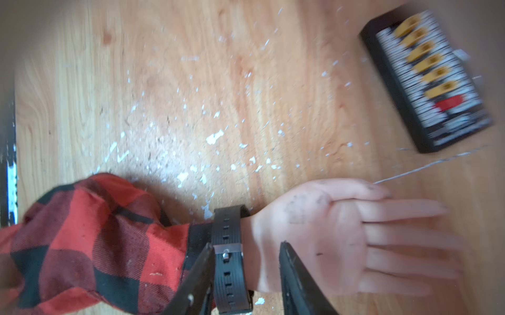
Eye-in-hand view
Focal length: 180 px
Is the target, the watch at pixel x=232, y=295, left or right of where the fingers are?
Left

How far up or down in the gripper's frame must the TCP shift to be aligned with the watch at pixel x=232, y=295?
5.6 cm down

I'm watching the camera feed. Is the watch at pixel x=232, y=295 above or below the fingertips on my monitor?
Below

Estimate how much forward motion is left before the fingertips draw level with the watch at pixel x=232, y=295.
Approximately 0.9 cm

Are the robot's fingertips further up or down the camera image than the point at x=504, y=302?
Up

